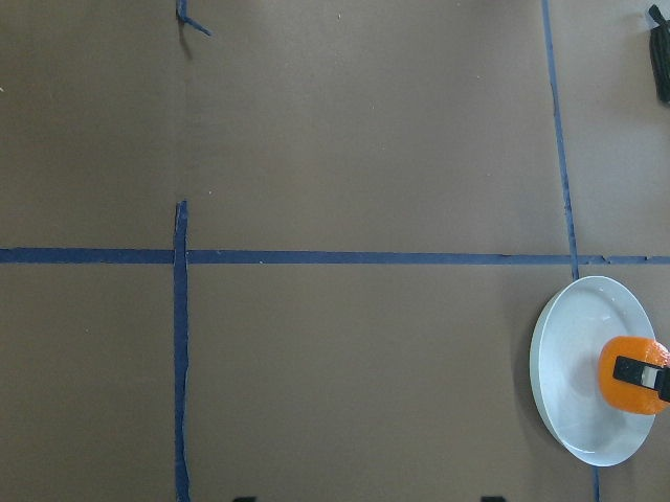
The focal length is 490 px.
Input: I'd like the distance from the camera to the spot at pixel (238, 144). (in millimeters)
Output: 362 mm
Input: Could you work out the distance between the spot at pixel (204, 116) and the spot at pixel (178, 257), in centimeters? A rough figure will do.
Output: 11 cm
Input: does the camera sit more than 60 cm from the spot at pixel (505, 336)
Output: no
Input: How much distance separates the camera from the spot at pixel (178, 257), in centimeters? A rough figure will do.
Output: 33 cm
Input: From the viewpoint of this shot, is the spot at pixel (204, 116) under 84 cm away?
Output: yes
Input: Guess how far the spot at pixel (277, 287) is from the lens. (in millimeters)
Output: 362 mm
